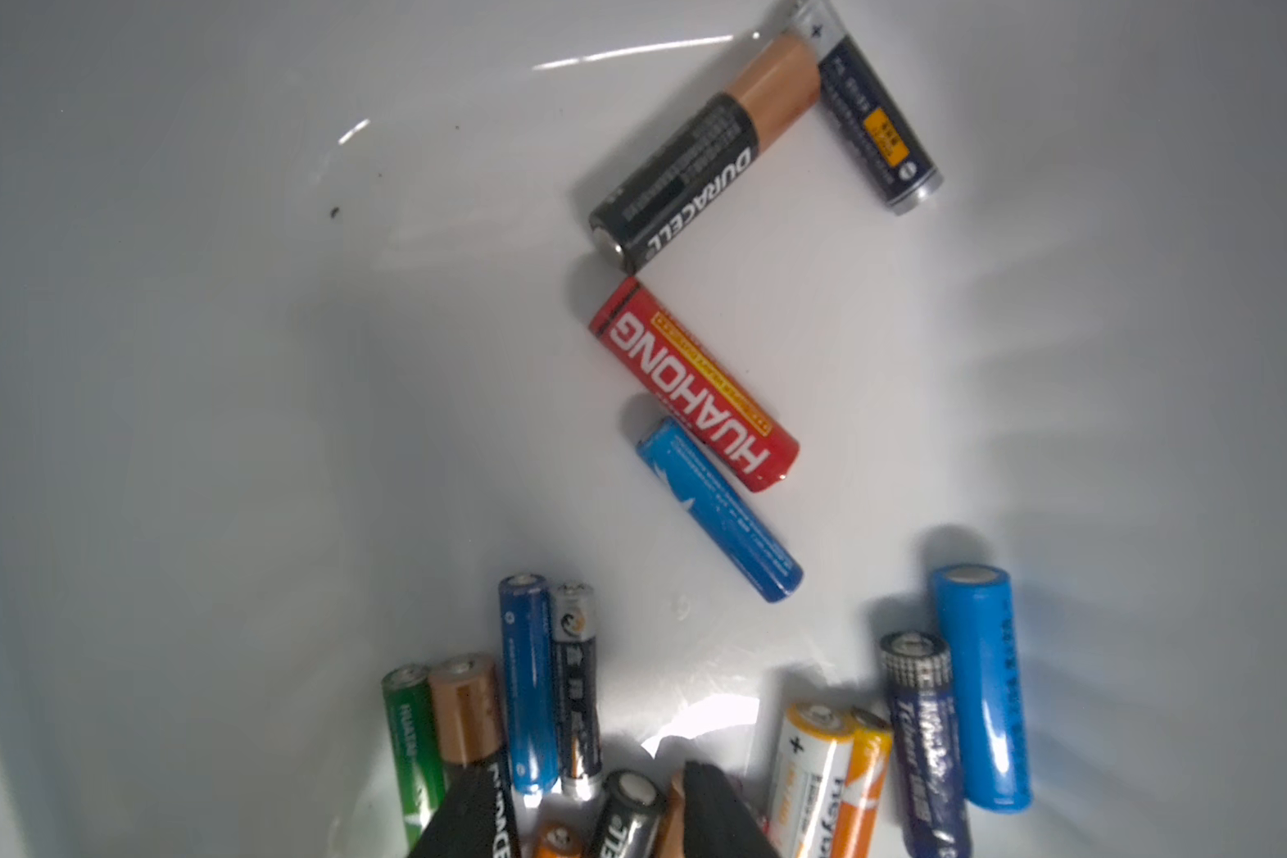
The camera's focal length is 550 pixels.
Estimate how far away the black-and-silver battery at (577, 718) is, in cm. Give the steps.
Actual size ≈ 4.4 cm
Edge pixels: (571, 582), (581, 799)
Apparent size = sqrt((581 - 571)^2 + (799 - 582)^2) = 217 px
Distance from the camera = focal length * actual size / apparent size = 550 * 4.4 / 217 = 11.2 cm
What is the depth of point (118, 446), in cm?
11.3
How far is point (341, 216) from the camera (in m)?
0.11
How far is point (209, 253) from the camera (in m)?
0.11
